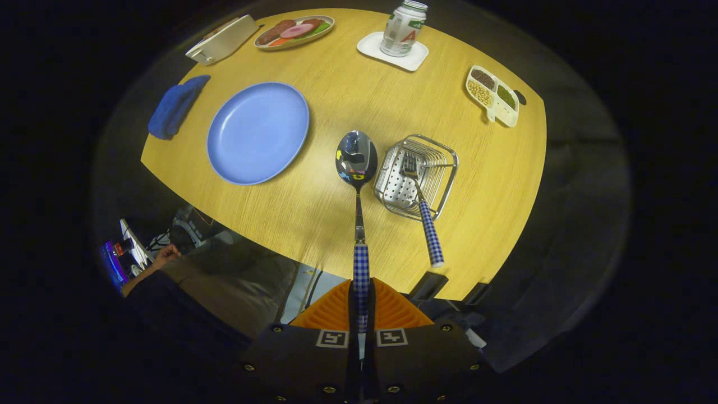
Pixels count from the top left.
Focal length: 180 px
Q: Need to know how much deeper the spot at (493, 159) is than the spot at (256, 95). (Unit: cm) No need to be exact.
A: 7cm
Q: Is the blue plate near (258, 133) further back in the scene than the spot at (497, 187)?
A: no
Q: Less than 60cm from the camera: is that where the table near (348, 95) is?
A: yes
